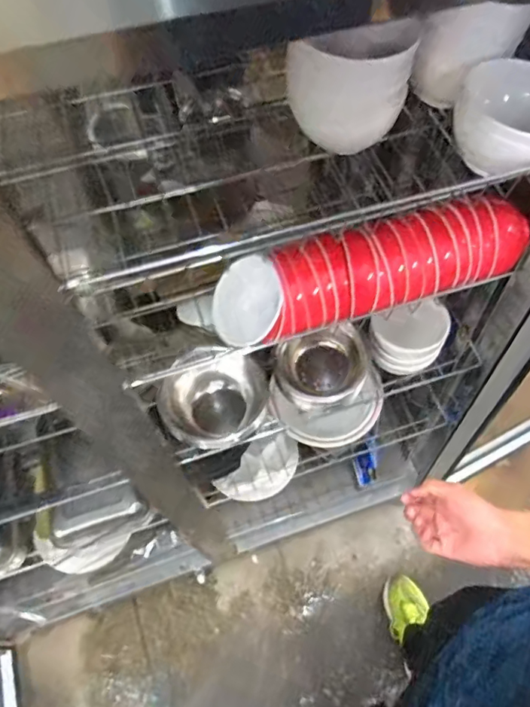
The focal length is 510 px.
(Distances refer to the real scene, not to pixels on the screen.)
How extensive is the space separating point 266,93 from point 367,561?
125.6cm

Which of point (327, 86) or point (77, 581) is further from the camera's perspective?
point (77, 581)

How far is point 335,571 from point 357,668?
24.7cm

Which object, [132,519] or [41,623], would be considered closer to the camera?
[132,519]

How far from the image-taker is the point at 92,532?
1.027m

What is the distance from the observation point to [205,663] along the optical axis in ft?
4.351

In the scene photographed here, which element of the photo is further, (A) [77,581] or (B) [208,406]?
(A) [77,581]

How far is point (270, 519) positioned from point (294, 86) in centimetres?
106.4

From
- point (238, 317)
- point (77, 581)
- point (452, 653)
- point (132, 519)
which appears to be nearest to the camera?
point (452, 653)

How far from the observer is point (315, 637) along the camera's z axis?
52.02 inches

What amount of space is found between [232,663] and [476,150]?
1.338m

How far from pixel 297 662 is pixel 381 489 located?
506 mm

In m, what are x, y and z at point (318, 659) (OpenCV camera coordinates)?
(0.140, 0.810, 1.293)

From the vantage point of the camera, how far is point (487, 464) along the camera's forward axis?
1436mm

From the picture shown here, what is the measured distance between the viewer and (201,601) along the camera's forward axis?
4.606ft

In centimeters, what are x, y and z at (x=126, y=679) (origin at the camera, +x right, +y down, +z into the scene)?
(-36.4, 85.8, 131.9)

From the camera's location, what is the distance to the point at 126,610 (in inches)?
55.76

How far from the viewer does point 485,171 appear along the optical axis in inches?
21.13

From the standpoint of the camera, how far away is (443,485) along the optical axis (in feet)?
1.923

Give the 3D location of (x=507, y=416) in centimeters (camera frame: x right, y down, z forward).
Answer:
(68.8, 18.0, 139.7)

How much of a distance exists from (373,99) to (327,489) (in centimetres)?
103.8

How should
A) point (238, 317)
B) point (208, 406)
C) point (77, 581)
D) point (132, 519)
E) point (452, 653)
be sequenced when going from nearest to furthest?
point (452, 653) < point (238, 317) < point (208, 406) < point (132, 519) < point (77, 581)

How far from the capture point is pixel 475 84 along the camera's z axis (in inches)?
21.13
